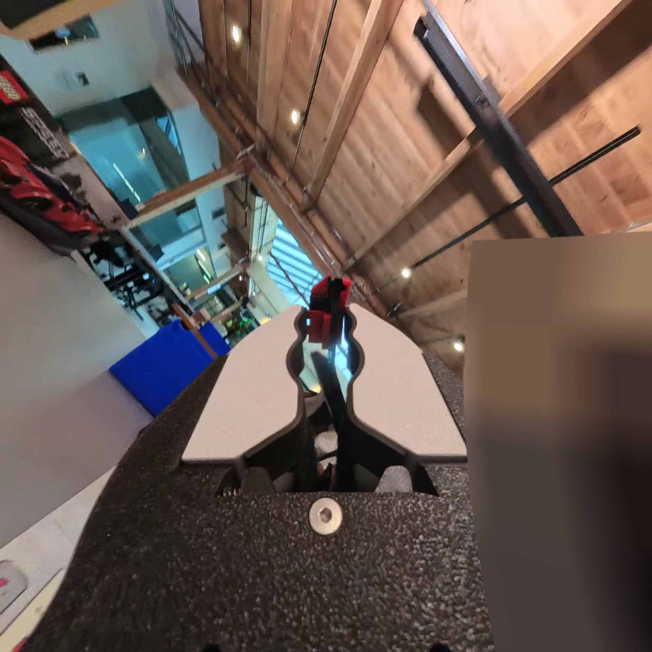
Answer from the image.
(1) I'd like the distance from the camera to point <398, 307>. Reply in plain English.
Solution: Point <398, 307> appears at a camera distance of 4.53 m.
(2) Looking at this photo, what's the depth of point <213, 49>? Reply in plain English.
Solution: Looking through the camera, point <213, 49> is about 4.04 m away.
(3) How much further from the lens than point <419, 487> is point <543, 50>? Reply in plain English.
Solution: Relative to point <419, 487>, point <543, 50> is further back by 1.66 m.
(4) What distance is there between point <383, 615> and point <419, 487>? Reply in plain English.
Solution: The distance from point <383, 615> to point <419, 487> is 0.03 m.
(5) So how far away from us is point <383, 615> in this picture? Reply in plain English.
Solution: In this image, the depth of point <383, 615> is roughly 0.04 m.
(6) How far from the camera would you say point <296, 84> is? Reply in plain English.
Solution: The camera is separated from point <296, 84> by 3.48 m.
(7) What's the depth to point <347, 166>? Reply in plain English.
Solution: Judging by eye, point <347, 166> is 3.63 m from the camera.
